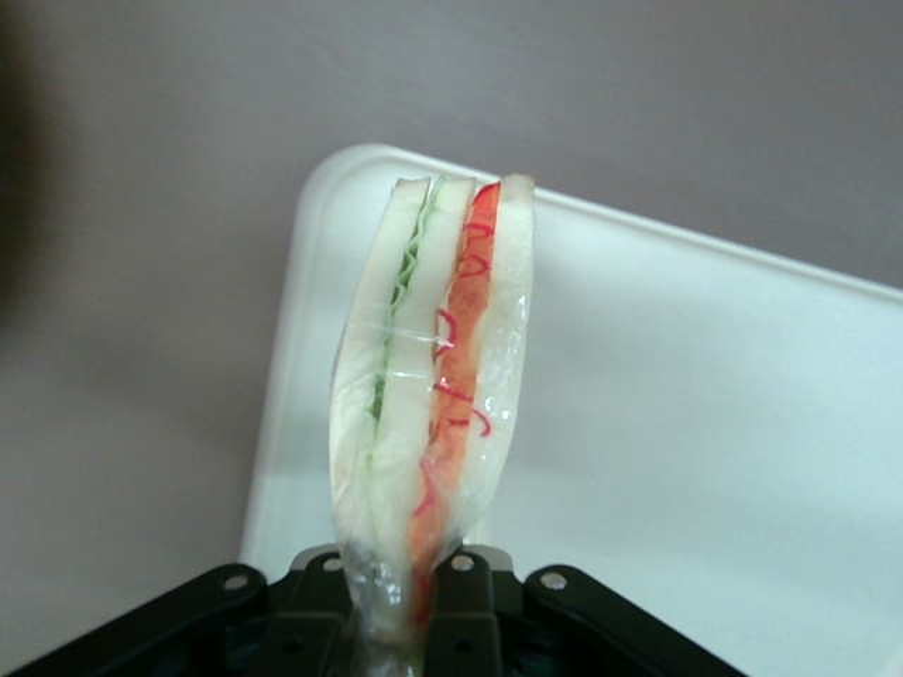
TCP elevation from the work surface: 11.1 centimeters
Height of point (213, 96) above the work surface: 0.0 centimeters
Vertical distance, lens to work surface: 25.1 centimeters
